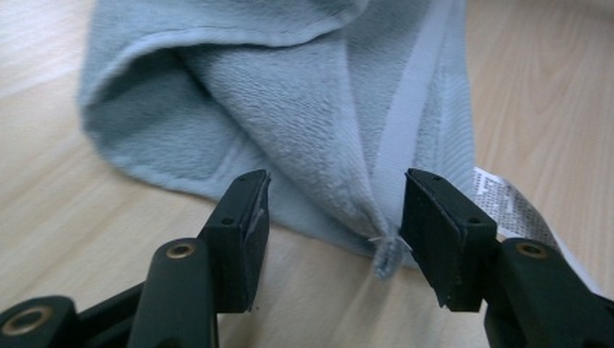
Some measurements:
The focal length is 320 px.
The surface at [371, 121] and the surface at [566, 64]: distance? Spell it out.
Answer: nineteen centimetres
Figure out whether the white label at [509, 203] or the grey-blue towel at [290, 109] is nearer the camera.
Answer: the grey-blue towel
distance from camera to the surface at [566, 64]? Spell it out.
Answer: twenty-two centimetres
